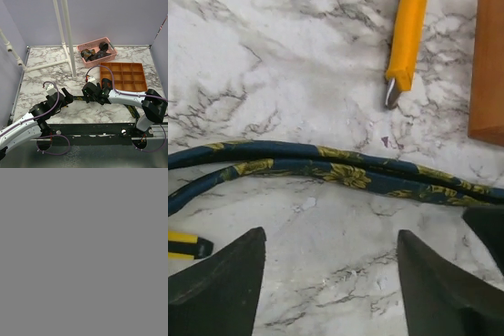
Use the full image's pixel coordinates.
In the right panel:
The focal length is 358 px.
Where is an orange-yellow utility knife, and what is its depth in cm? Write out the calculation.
Position in the image: (408, 23)
Opposite edges: (392, 36), (421, 41)
Size in pixels = √((421 − 392)² + (41 − 36)²) = 29 px
Physical size ≈ 2.5 cm
Depth = focal length × physical size / size in pixels = 358 × 2.5 / 29 = 30.9 cm
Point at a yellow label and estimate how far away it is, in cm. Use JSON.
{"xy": [174, 236], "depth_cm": 21.0}
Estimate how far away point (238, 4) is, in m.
0.24
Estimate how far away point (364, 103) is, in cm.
29.0
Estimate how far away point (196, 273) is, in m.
0.10
